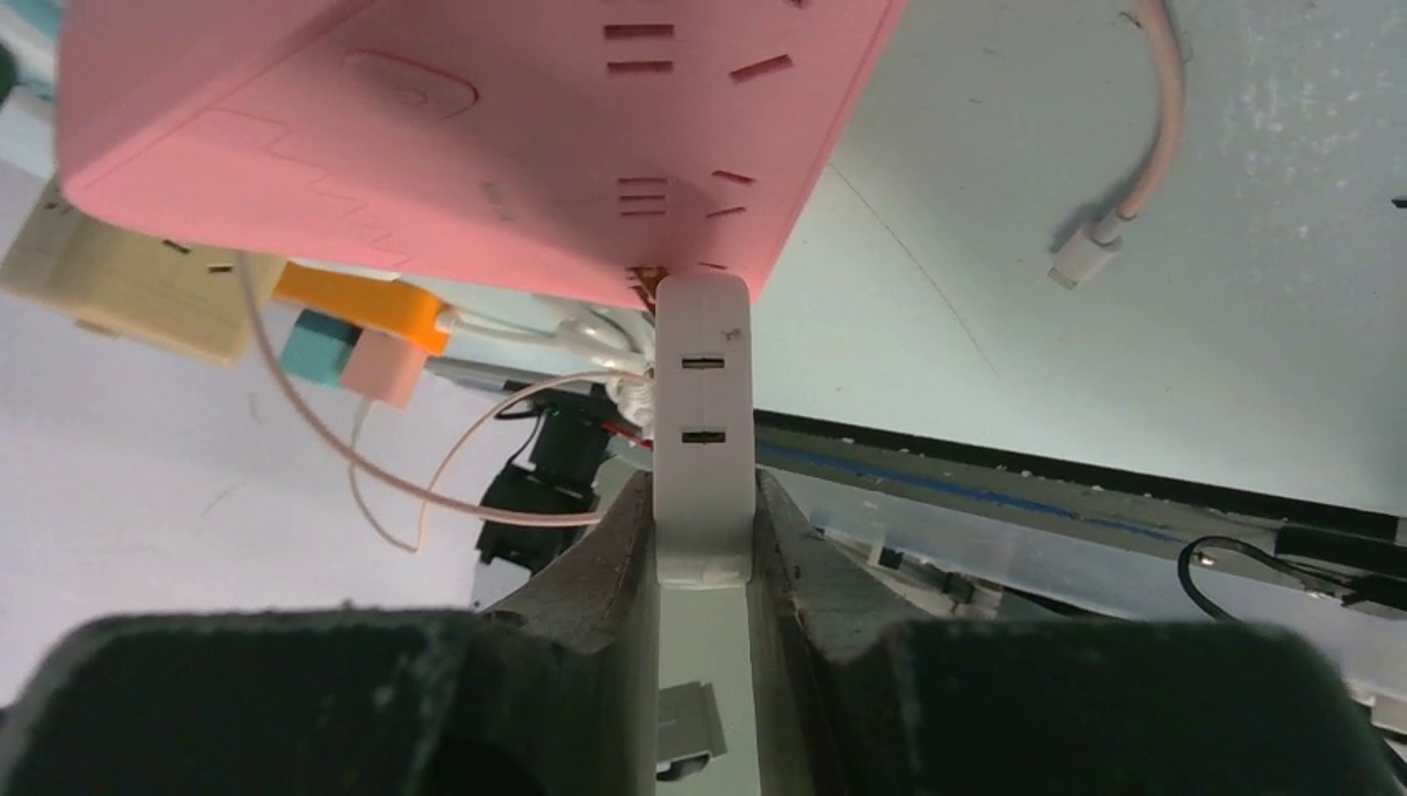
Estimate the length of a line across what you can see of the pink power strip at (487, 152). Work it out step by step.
Actual size: about 10.7 cm
Edge pixels: (58, 152), (828, 152)
Size in the image = 828 - 58 = 770 px
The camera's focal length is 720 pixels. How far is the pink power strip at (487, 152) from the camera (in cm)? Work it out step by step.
Distance = focal length * actual size / size in the image = 720 * 10.7 / 770 = 10.0 cm
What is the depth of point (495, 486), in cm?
61.8
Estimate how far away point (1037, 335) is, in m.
0.21
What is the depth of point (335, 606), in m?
0.82
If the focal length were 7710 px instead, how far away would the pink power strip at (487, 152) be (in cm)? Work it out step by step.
Distance = focal length * actual size / size in the image = 7710 * 10.7 / 770 = 107.1 cm
